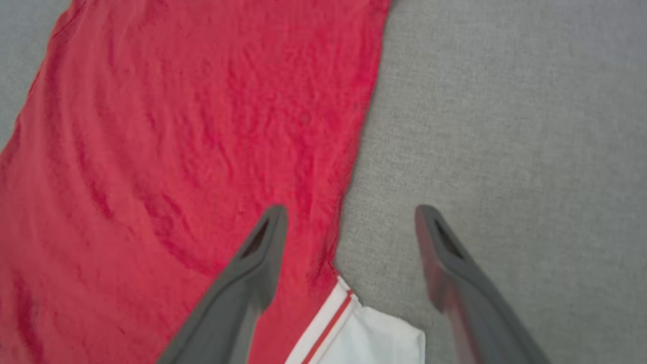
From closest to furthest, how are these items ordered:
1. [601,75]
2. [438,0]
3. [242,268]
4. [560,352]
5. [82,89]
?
1. [242,268]
2. [560,352]
3. [601,75]
4. [438,0]
5. [82,89]

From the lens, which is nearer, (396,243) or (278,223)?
(278,223)

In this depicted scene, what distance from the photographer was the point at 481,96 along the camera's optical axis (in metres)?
0.229

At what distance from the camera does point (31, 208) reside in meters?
0.285

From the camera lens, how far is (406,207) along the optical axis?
0.217 metres

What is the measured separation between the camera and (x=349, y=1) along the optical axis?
27.7cm

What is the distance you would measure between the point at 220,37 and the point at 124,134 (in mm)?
113

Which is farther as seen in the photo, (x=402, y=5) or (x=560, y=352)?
(x=402, y=5)

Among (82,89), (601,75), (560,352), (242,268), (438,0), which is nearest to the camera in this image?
(242,268)

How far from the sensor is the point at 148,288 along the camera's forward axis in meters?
0.244

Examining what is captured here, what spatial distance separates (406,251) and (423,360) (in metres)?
0.067

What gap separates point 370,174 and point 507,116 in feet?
0.340

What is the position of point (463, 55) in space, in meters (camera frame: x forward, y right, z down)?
(0.241, 0.105, -0.095)

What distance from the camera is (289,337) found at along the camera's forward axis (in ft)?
0.700

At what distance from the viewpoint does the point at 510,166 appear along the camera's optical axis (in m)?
0.212

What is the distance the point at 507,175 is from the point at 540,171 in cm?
2.2

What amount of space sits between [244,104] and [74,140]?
0.509 feet

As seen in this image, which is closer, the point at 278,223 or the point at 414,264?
the point at 278,223

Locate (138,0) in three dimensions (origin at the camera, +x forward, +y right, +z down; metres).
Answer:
(0.325, -0.176, -0.174)

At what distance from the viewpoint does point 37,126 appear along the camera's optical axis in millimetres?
305

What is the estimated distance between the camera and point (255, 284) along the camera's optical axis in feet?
0.271

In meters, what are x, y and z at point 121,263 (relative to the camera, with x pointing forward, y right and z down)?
(0.253, -0.152, 0.062)

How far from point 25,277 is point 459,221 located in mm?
346
